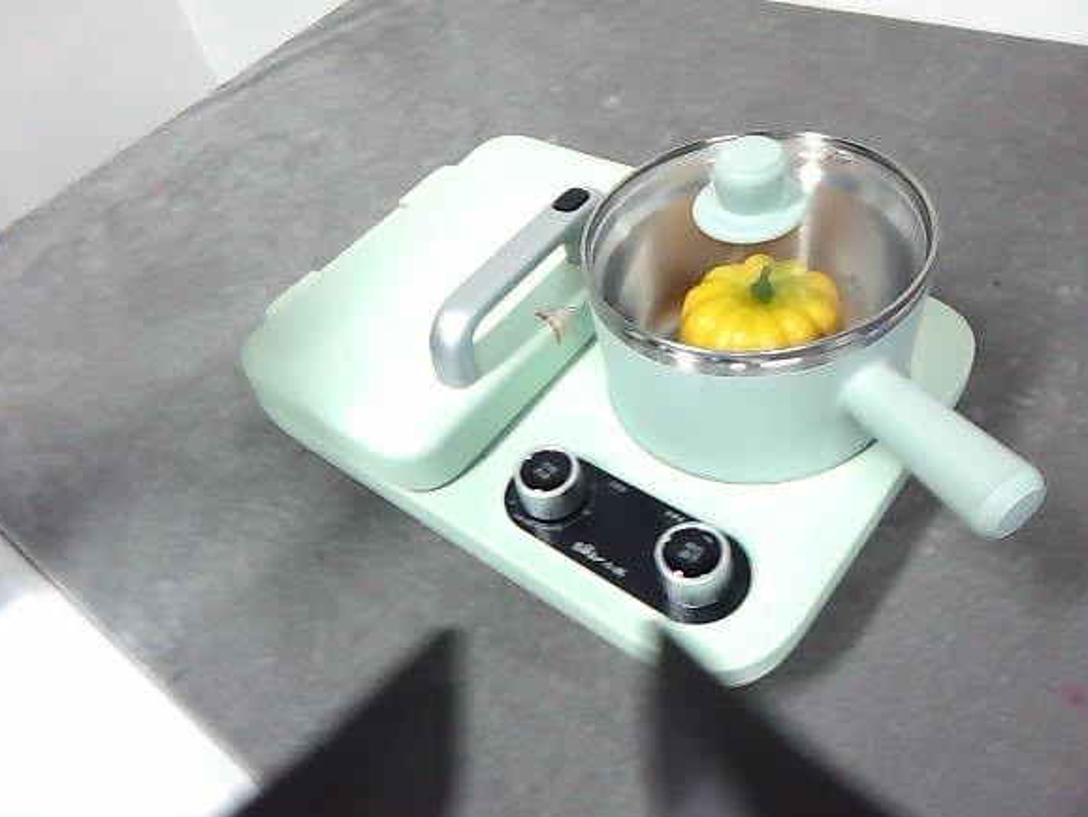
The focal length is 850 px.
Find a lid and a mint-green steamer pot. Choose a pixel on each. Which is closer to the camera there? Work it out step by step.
Lid: pixel (825, 202), depth ≈ 41.1 cm
Mint-green steamer pot: pixel (780, 415), depth ≈ 37.1 cm
Comparison: 37.1 < 41.1
Answer: mint-green steamer pot
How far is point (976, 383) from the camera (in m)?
0.491
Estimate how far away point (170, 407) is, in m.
0.606
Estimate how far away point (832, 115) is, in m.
0.676
